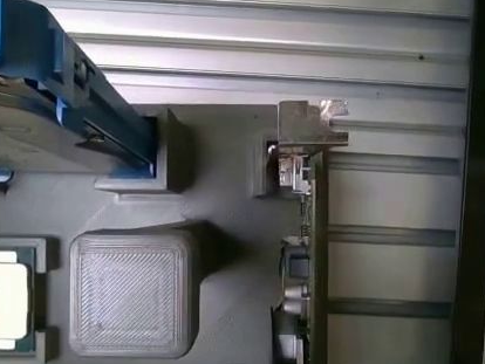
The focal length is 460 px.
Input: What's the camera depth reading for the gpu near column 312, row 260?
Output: approximately 16.6 centimetres
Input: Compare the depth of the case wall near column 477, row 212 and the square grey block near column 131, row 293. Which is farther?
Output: the case wall
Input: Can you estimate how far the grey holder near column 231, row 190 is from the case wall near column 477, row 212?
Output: approximately 12.7 centimetres
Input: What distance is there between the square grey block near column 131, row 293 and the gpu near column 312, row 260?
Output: approximately 8.0 centimetres
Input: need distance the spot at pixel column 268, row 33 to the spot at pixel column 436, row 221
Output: approximately 13.9 centimetres
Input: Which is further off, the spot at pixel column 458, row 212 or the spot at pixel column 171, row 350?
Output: the spot at pixel column 458, row 212
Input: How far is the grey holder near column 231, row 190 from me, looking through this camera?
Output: approximately 24.6 centimetres
